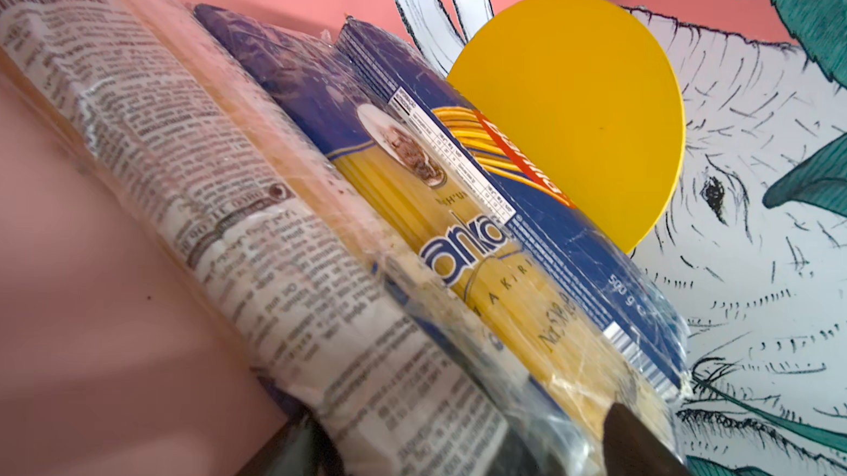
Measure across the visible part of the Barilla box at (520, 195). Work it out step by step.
Actual size ≈ 25.4 cm
Edges: (352, 18), (686, 369)
Size in pixels = √((686 − 352)² + (369 − 18)²) = 485 px
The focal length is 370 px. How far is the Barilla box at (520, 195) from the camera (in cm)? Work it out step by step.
Depth = focal length × actual size / size in pixels = 370 × 25.4 / 485 = 19.4 cm
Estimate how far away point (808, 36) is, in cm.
41.8
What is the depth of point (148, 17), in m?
0.130
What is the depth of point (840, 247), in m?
0.423
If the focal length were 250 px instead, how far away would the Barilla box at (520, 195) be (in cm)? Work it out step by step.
Depth = focal length × actual size / size in pixels = 250 × 25.4 / 485 = 13.1 cm
